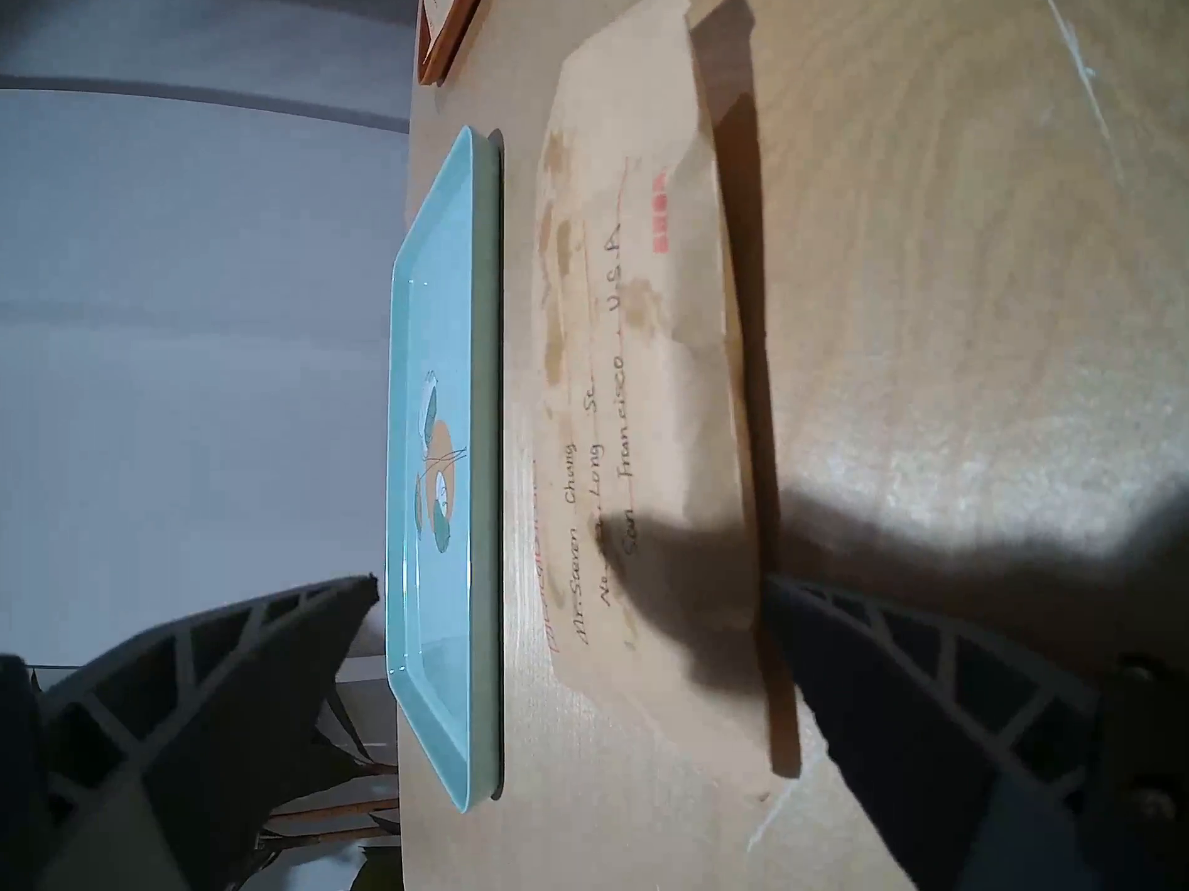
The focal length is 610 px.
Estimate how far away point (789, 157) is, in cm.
12.3
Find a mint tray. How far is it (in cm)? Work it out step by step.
Position in the image: (448, 286)
Opposite edges: (442, 166), (444, 785)
Size in pixels = sqrt((444 - 442)**2 + (785 - 166)**2) = 619 px
Actual size ~ 34.4 cm
Depth = focal length * actual size / size in pixels = 610 * 34.4 / 619 = 33.9 cm
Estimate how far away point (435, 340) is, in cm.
39.3
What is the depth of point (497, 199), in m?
0.297
